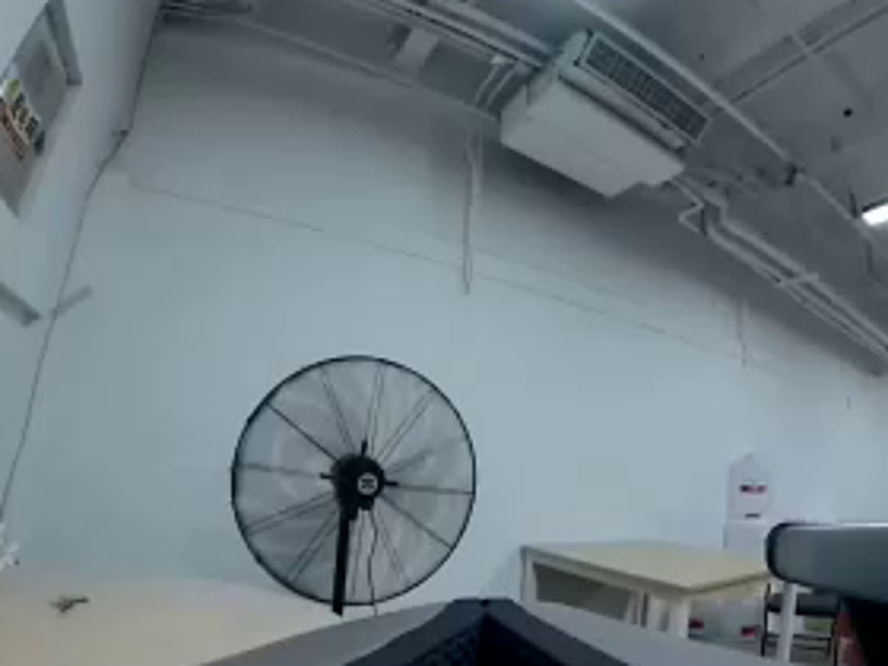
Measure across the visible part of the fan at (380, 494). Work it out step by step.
Real size ≈ 77.8 cm
Edges: (245, 427), (460, 535)
Size in pixels = sqrt((460 - 245)^2 + (535 - 427)^2) = 241 px
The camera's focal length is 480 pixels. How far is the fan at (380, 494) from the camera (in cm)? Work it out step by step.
Distance from the camera = focal length * real size / size in pixels = 480 * 77.8 / 241 = 155.0 cm
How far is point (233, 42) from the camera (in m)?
2.05
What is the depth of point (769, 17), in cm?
208.0
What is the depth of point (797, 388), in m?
4.16
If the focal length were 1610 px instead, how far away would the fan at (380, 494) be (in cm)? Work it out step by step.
Distance from the camera = focal length * real size / size in pixels = 1610 * 77.8 / 241 = 519.7 cm
